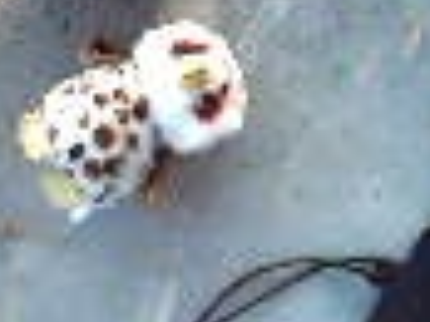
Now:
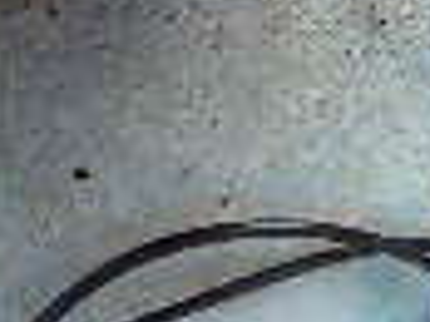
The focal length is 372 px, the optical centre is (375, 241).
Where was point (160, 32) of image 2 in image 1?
[240, 213]
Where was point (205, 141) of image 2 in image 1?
[257, 240]
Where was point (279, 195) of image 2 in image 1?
[284, 253]
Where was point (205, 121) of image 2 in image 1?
[256, 234]
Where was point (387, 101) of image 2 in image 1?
[311, 214]
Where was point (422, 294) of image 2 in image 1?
[358, 287]
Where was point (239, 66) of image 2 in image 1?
[263, 217]
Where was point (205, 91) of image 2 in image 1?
[255, 226]
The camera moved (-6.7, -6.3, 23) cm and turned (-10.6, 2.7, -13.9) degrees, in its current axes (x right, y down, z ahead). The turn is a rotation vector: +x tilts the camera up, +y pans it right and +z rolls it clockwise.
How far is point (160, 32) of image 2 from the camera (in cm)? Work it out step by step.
Match in image 1: (240, 213)
Lens distortion: too large to triangulate
Depth by eye ≈ 7.6 cm
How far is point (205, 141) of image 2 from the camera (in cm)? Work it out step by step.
Match in image 1: (257, 240)
Lens distortion: too large to triangulate
Depth by eye ≈ 9.9 cm
